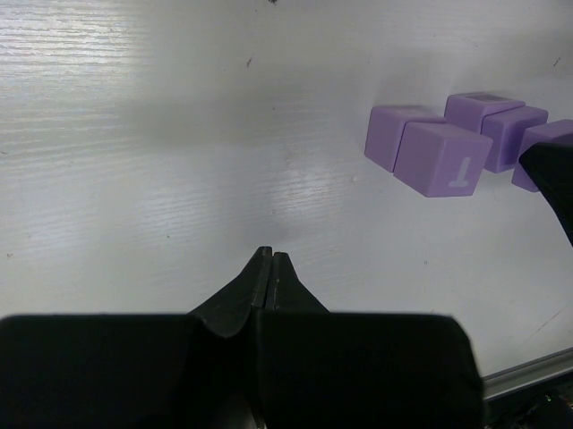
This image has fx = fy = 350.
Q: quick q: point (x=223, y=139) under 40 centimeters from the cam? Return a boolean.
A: True
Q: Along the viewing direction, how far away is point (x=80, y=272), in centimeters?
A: 19.5 centimeters.
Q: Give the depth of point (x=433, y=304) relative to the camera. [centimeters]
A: 31.0 centimeters.
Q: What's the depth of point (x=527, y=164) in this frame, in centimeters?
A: 16.9 centimeters.
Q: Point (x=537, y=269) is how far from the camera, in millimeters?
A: 334 millimeters.
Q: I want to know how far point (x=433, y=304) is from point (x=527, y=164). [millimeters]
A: 174 millimeters.
